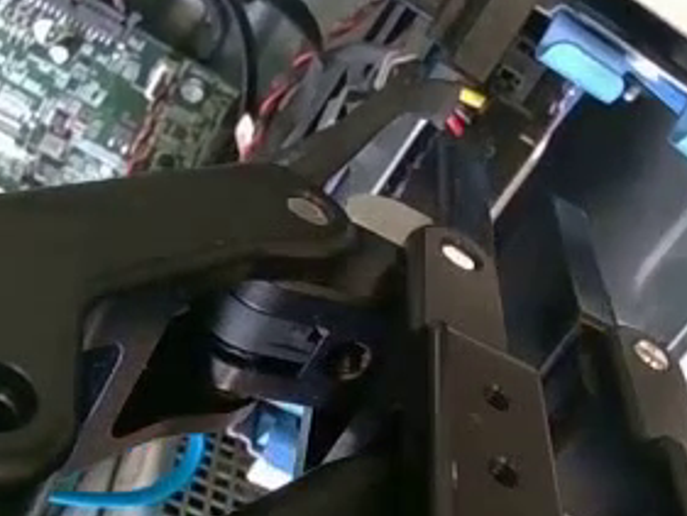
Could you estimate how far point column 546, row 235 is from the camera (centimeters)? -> approx. 15.4 centimeters
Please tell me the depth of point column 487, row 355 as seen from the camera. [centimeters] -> approx. 10.1 centimeters
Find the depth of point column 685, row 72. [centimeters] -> approx. 17.4 centimeters
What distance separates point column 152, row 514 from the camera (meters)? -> approx. 0.266 meters
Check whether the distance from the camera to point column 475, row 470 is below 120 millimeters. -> yes
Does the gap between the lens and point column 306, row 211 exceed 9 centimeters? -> yes
